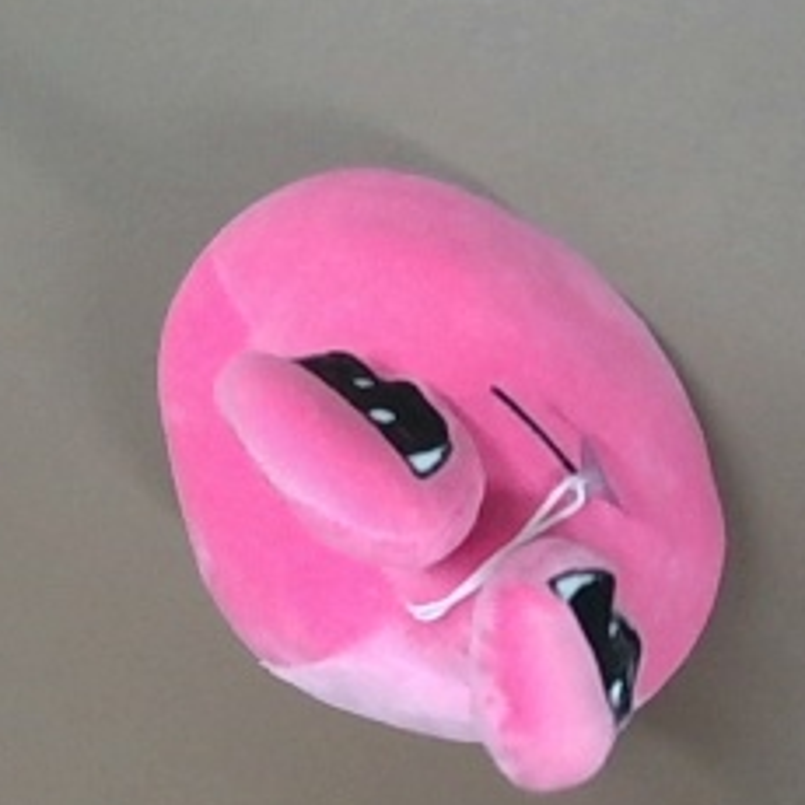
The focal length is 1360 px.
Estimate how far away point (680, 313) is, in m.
0.438
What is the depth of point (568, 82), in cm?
42.1
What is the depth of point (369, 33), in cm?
42.5
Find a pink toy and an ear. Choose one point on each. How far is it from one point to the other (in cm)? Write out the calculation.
Pink toy: pixel (435, 442), depth ≈ 29.4 cm
Ear: pixel (365, 453), depth ≈ 28.1 cm
Gap across the image ≈ 1.4 cm
Depth gap = 29.4 − 28.1 = 1.3 cm
Distance = √(gap across the image² + depth gap²) = √(1.4² + 1.3²) = 1.9 cm
